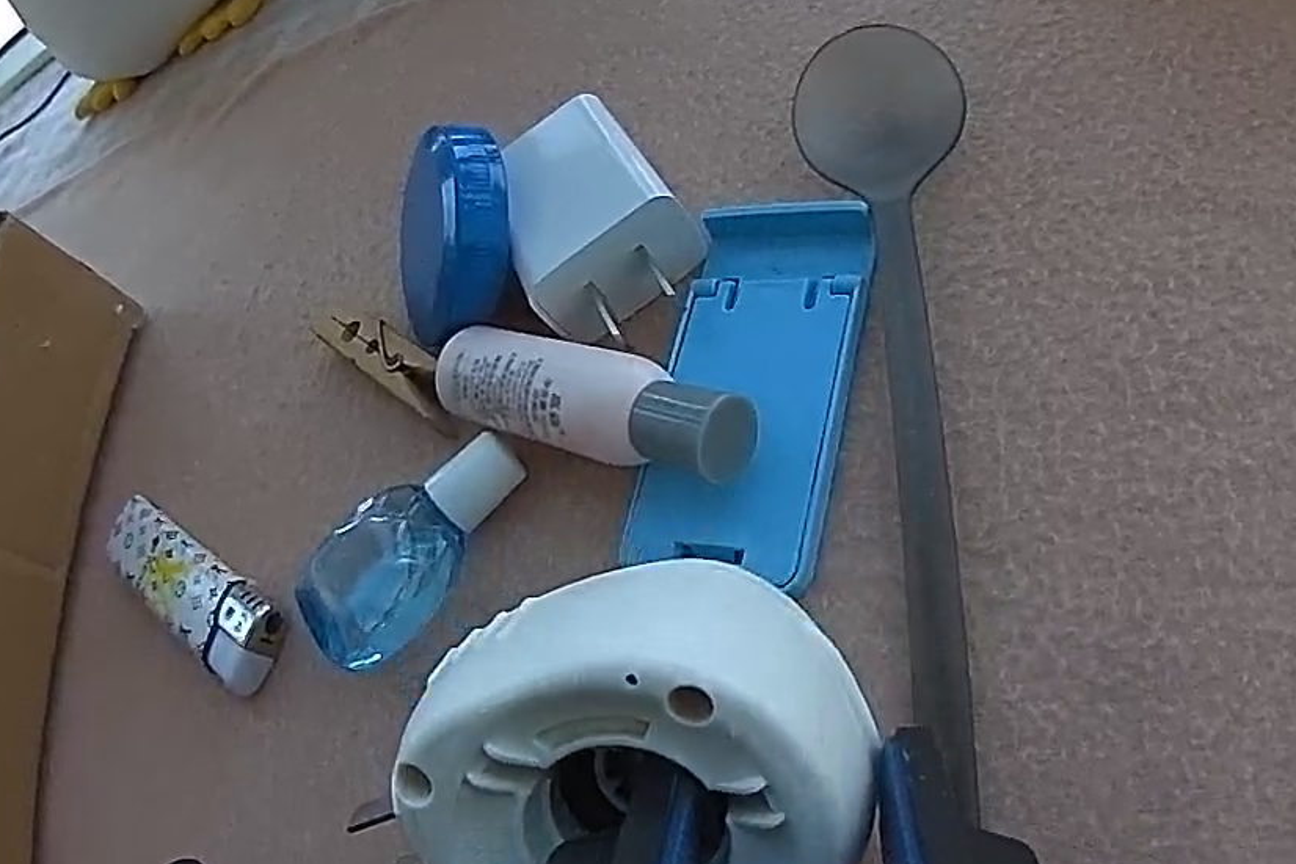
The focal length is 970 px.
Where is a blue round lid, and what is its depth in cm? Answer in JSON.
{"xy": [457, 242], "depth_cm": 18.0}
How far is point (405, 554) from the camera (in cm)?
18.0
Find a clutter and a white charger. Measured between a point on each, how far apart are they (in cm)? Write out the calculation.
Clutter: pixel (378, 576), depth ≈ 17.9 cm
White charger: pixel (606, 235), depth ≈ 18.0 cm
Difference across the image ≈ 8.0 cm
Depth difference = 18.0 - 17.9 = 0.1 cm
Total distance = sqrt(difference across the image^2 + depth difference^2) = sqrt(8.0^2 + 0.1^2) = 8.0 cm
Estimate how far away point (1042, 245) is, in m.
0.173
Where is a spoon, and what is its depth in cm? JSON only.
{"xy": [876, 101], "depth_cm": 19.5}
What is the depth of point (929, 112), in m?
0.187
